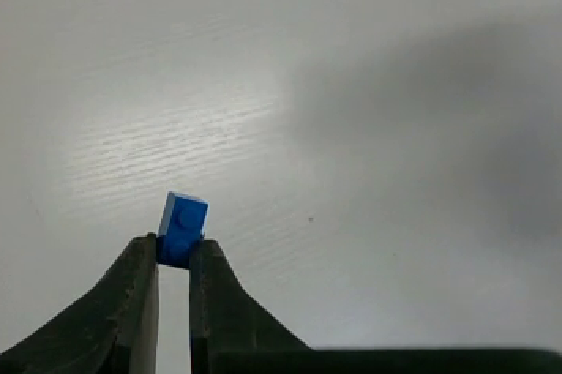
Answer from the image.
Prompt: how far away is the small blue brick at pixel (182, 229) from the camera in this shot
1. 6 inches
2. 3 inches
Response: 1

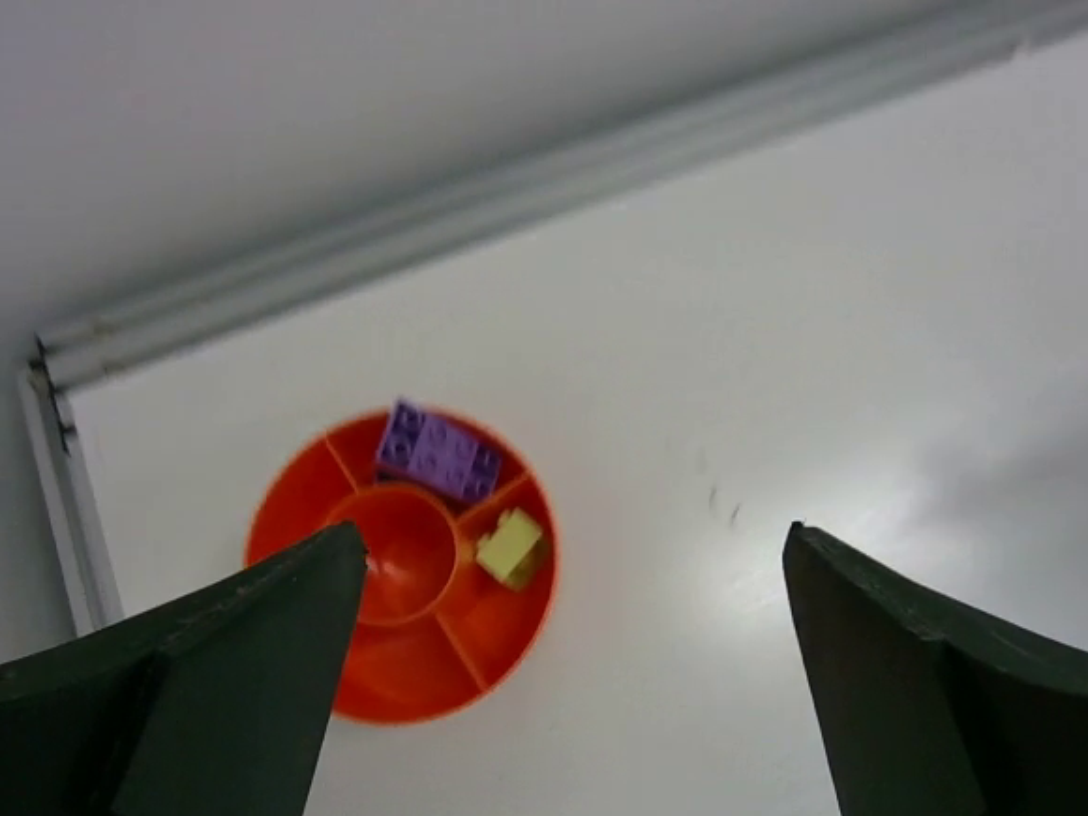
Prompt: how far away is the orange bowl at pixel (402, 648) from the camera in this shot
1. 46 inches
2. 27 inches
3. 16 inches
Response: 3

